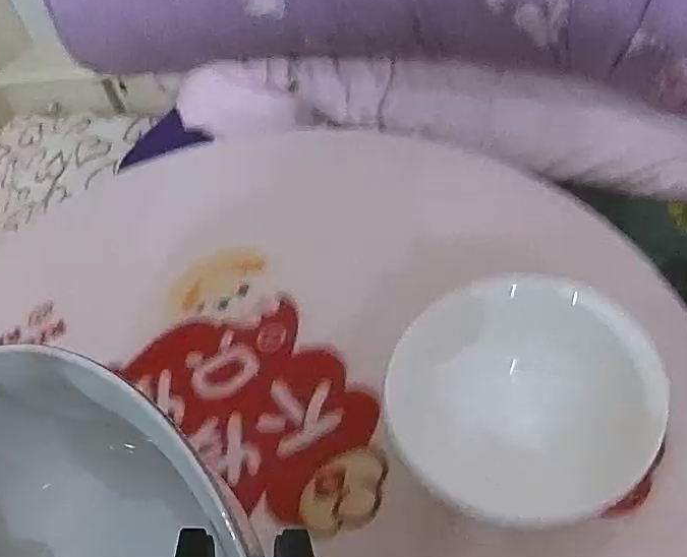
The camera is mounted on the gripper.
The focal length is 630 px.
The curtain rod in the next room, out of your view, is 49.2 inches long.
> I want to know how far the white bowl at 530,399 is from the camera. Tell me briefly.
About 0.281 m.
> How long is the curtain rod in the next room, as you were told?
49.2 inches
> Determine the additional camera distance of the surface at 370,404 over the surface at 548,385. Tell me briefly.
By about 0.044 m.
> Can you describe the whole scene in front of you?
I see a pale pink rounded tabletop with a red cartoon design and white lettering printed on it. A white bowl sits on the right, and part of another bowl shows at the lower left near my gripper. Behind the table there is purple and pink fabric, with a patterned surface off to the left.
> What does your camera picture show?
It shows two pale bowls, one of them partly cut off, at a pink table with a red cartoon print, with purple and pink fabric behind it.
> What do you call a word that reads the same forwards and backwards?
A palindrome
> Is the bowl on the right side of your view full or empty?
Empty
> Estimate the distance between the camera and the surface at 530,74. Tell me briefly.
Approximately 0.625 m.
